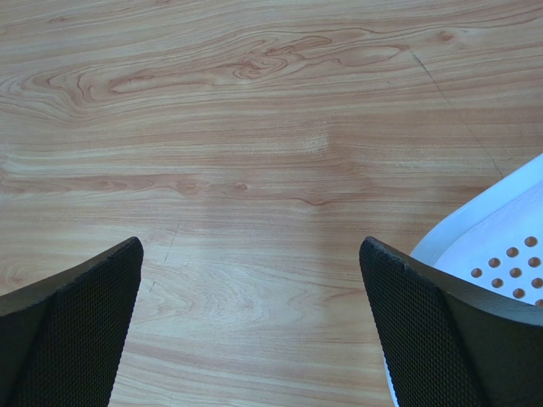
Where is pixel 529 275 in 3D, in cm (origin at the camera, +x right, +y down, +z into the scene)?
(14.9, 4.2, 21.7)

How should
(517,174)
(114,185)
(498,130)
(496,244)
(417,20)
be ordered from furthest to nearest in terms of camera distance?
(114,185)
(417,20)
(498,130)
(496,244)
(517,174)

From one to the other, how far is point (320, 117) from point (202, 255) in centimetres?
14.2

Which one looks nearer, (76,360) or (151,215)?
(76,360)

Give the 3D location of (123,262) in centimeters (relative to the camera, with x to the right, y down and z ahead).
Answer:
(-5.3, 2.1, 12.7)

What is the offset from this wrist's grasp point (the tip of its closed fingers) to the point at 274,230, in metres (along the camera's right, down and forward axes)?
(0.010, 0.004, 0.128)

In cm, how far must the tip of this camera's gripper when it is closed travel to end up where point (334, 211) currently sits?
13.0

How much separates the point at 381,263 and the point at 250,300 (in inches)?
6.42

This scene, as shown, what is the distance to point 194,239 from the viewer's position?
295 millimetres

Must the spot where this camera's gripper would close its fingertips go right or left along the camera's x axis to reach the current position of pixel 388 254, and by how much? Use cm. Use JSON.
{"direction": "right", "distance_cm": 4.7}

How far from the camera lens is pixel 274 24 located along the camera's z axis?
301 millimetres

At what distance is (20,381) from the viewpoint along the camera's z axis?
7.1 centimetres

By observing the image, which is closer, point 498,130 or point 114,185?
point 498,130

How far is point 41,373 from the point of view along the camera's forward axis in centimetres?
7.9

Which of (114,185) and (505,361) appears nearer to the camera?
(505,361)

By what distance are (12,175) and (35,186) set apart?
36mm

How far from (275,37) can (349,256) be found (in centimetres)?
18.7

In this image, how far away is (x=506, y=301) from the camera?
0.287 feet

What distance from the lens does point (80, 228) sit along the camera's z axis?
0.328 meters

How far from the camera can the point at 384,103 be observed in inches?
10.56

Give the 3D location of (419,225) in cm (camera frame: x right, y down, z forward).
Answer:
(10.0, 1.5, 25.1)

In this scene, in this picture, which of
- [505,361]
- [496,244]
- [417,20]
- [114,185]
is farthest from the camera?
[114,185]

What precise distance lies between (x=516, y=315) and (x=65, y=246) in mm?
352

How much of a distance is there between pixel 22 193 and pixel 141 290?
0.172 m

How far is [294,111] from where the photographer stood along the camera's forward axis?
286mm

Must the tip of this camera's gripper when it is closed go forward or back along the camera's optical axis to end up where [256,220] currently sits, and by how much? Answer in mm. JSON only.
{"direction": "forward", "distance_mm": 133}

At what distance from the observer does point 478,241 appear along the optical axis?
9.00 inches
